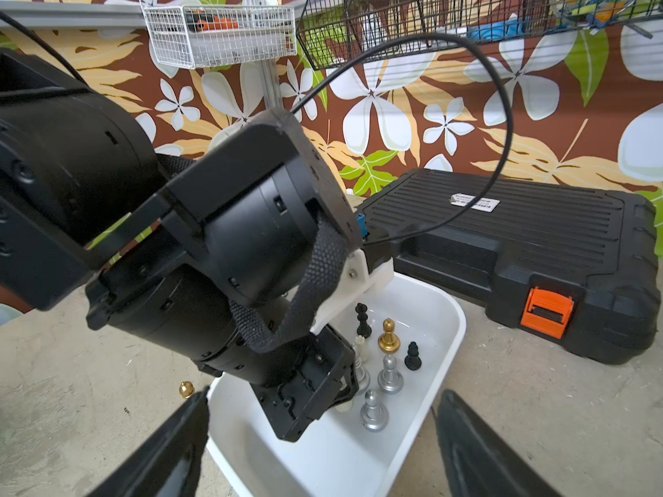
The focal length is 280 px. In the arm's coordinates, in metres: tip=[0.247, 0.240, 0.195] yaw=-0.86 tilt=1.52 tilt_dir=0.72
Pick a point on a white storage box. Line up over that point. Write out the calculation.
White storage box: pixel (340, 461)
Spot straight below the gripper: below the picture
Gap right in the picture ≈ -0.007 m
Gap up in the picture ≈ 0.070 m
Picture right, in the arm's axes = (cos(yaw), sin(yaw)) = (cos(-0.86), sin(-0.86)) = (0.652, -0.758)
Picture up, in the arm's axes = (-sin(yaw), cos(yaw)) = (0.758, 0.652)
Move = gap right × picture right + gap up × picture up = -0.007 × (0.652, -0.758) + 0.070 × (0.758, 0.652) = (0.048, 0.051) m
Goal = tip + move = (0.247, 0.240) + (0.048, 0.051) = (0.295, 0.291) m
Distance to move = √(0.048² + 0.051²) = 0.070 m
Lined up already (within 0.02 m)? 0.070 ≥ 0.02, so no
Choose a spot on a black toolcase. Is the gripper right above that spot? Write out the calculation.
Black toolcase: pixel (556, 257)
Spot straight below the gripper: below the picture
Gap right in the picture ≈ 0.244 m
Gap up in the picture ≈ 0.205 m
Picture right, in the arm's axes = (cos(yaw), sin(yaw)) = (cos(-0.86), sin(-0.86)) = (0.652, -0.758)
Picture up, in the arm's axes = (-sin(yaw), cos(yaw)) = (0.758, 0.652)
Move = gap right × picture right + gap up × picture up = 0.244 × (0.652, -0.758) + 0.205 × (0.758, 0.652) = (0.314, -0.051) m
Goal = tip + move = (0.247, 0.240) + (0.314, -0.051) = (0.561, 0.189) m
Distance to move = √(0.314² + (-0.051)²) = 0.318 m
Lined up (within 0.02 m)? 0.318 ≥ 0.02, so no
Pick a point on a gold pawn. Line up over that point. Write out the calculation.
Gold pawn: pixel (387, 342)
Spot straight below the gripper: below the picture
Gap right in the picture ≈ 0.054 m
Gap up in the picture ≈ 0.174 m
Picture right, in the arm's axes = (cos(yaw), sin(yaw)) = (cos(-0.86), sin(-0.86)) = (0.652, -0.758)
Picture up, in the arm's axes = (-sin(yaw), cos(yaw)) = (0.758, 0.652)
Move = gap right × picture right + gap up × picture up = 0.054 × (0.652, -0.758) + 0.174 × (0.758, 0.652) = (0.167, 0.073) m
Goal = tip + move = (0.247, 0.240) + (0.167, 0.073) = (0.414, 0.313) m
Distance to move = √(0.167² + 0.073²) = 0.182 m
Lined up already (within 0.02 m)? 0.182 ≥ 0.02, so no
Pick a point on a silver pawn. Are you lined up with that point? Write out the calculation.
Silver pawn: pixel (390, 378)
Spot straight below the gripper: below the picture
Gap right in the picture ≈ 0.048 m
Gap up in the picture ≈ 0.131 m
Picture right, in the arm's axes = (cos(yaw), sin(yaw)) = (cos(-0.86), sin(-0.86)) = (0.652, -0.758)
Picture up, in the arm's axes = (-sin(yaw), cos(yaw)) = (0.758, 0.652)
Move = gap right × picture right + gap up × picture up = 0.048 × (0.652, -0.758) + 0.131 × (0.758, 0.652) = (0.131, 0.049) m
Goal = tip + move = (0.247, 0.240) + (0.131, 0.049) = (0.378, 0.289) m
Distance to move = √(0.131² + 0.049²) = 0.140 m
Lined up (within 0.02 m)? 0.140 ≥ 0.02, so no
